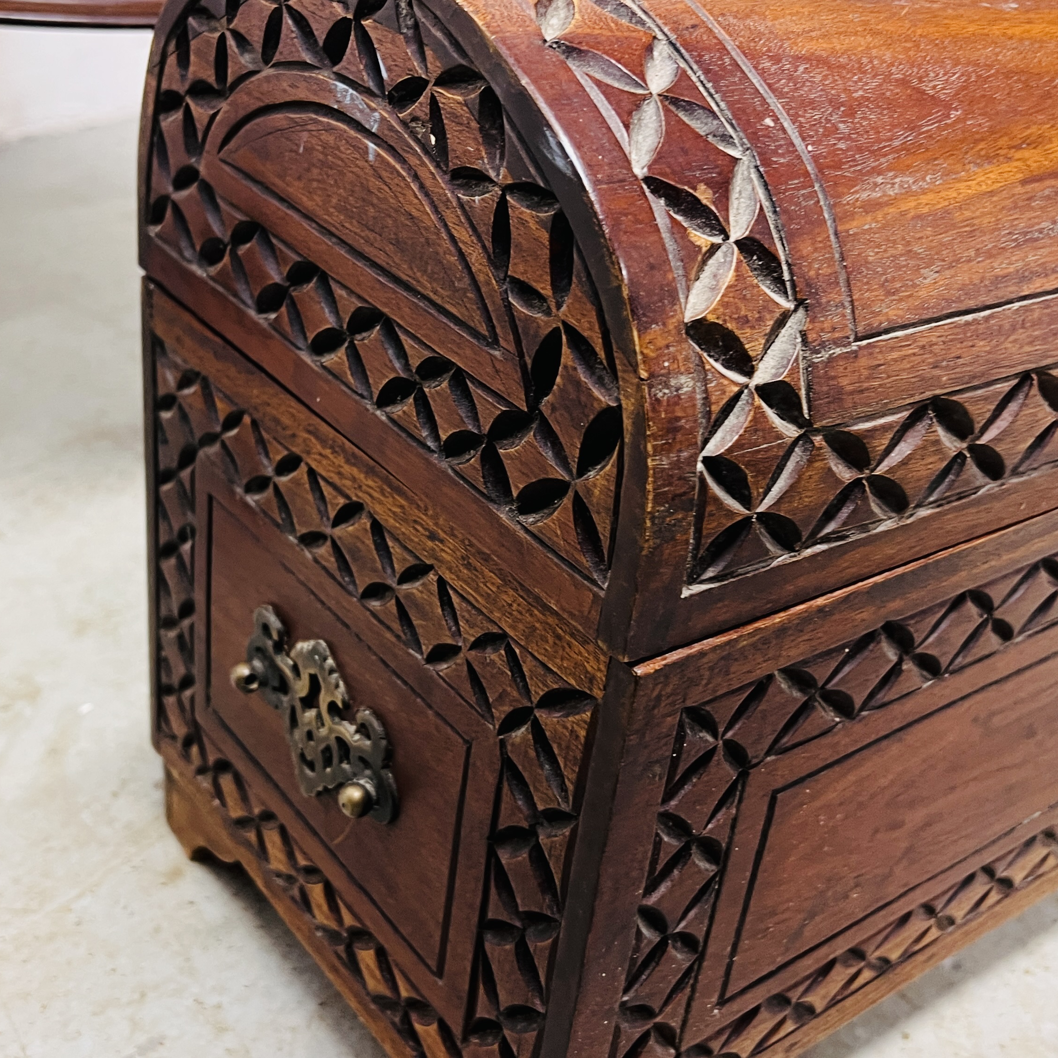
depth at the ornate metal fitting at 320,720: 0.595 m
